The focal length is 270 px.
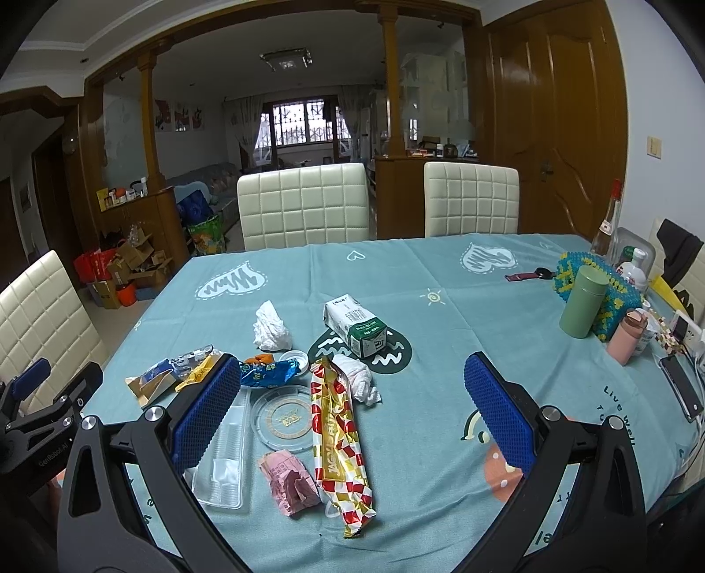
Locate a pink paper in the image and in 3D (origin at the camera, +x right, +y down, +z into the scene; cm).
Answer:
(291,481), at (-4.8, 15.6, 16.9)

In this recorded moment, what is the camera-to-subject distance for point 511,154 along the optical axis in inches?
61.59

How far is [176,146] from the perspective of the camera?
3.095 meters

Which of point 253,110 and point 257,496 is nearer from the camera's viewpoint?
point 257,496

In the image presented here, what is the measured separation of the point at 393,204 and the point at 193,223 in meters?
2.021

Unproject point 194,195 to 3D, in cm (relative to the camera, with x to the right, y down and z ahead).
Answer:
(-166.5, -92.6, 243.8)

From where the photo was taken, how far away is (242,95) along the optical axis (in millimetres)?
4303

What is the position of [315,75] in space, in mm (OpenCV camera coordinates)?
(-666, -3785, 3858)

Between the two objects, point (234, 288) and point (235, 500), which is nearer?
point (235, 500)

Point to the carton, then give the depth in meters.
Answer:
(357, 326), 0.364 meters

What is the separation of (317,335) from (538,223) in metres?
1.702

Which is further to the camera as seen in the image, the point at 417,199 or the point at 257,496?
the point at 417,199

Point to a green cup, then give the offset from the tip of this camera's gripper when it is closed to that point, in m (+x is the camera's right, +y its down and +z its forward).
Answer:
(584, 302), offset (0.374, -0.005, 0.189)

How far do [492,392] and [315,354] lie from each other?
31.2 centimetres

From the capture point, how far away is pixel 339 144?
507.5 cm

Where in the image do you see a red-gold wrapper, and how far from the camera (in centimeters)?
(337,441), 24.0 centimeters

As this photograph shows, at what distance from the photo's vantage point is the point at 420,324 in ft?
1.381

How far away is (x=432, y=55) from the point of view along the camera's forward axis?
1880 mm

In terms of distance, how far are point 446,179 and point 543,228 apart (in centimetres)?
109.8

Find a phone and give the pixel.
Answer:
(681,388)

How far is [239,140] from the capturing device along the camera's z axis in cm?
487.2

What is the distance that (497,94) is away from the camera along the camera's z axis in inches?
58.41

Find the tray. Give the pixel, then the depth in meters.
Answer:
[227, 454], 0.233 meters
